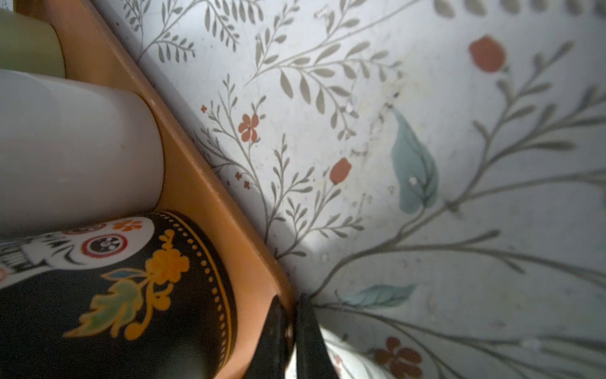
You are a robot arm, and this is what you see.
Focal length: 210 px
The real-world distance between the spot at column 456, row 108 and the spot at column 260, row 81 is approximately 0.073 metres.
The camera is separated from the spot at column 120, row 63 by 0.131 metres.
Comparing how far the spot at column 246, row 223 and the spot at column 456, row 108 are from the camera, the nearer is the spot at column 456, row 108.
The distance of the spot at column 246, row 223 from the spot at column 488, row 120 is about 0.093 metres.
The estimated depth of the spot at column 313, row 281 from the camera is 0.092 metres.
Comparing how far the spot at column 260, row 81 and the spot at column 464, row 306 are from the camera, the farther is the spot at column 260, row 81.
The spot at column 488, row 120 sits 0.058 metres from the camera.
